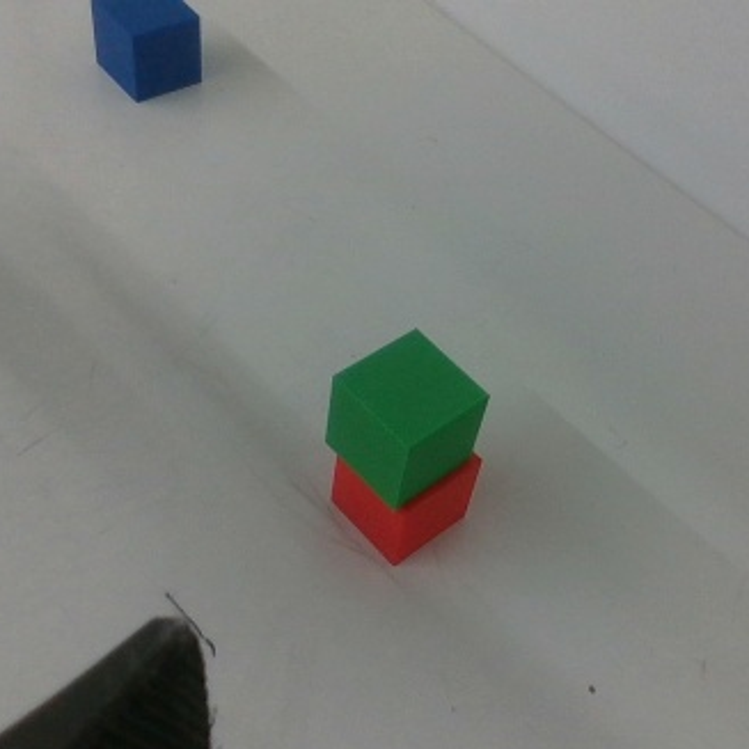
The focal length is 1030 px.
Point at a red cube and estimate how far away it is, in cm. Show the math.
Pixel: (401, 527)
Edge pixels: (342, 511), (466, 507)
Apparent span = sqrt((466 - 342)^2 + (511 - 507)^2) = 124 px
True span: about 6.2 cm
Depth = focal length * true span / apparent span = 1030 * 6.2 / 124 = 51.5 cm
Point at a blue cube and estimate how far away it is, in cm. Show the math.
Pixel: (147, 67)
Edge pixels: (97, 50), (200, 50)
Apparent span = 200 - 97 = 103 px
True span: about 6.7 cm
Depth = focal length * true span / apparent span = 1030 * 6.7 / 103 = 67.0 cm
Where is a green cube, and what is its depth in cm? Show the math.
Pixel: (406, 404)
Edge pixels: (353, 365), (455, 467)
Apparent span = sqrt((455 - 353)^2 + (467 - 365)^2) = 144 px
True span: about 6.8 cm
Depth = focal length * true span / apparent span = 1030 * 6.8 / 144 = 48.6 cm
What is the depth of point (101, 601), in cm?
47.3
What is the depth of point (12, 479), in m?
0.504
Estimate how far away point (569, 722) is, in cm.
47.6
